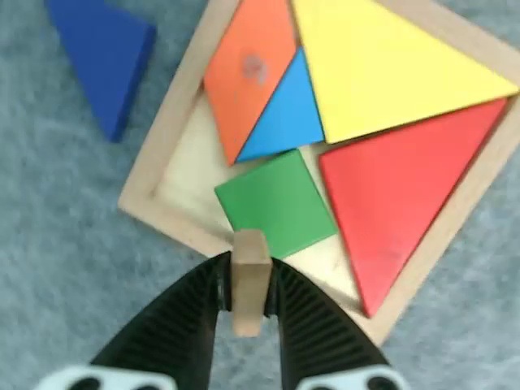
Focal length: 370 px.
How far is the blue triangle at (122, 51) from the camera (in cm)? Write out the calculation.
Actual span ≈ 3.3 cm
Edges: (75, 73), (155, 37)
Apparent span = √((155 − 75)² + (73 − 37)²) = 88 px
Depth = focal length × actual span ÷ apparent span = 370 × 3.3 ÷ 88 = 13.9 cm
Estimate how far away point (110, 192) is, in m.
0.157
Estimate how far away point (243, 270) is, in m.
0.106
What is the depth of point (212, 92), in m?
0.136
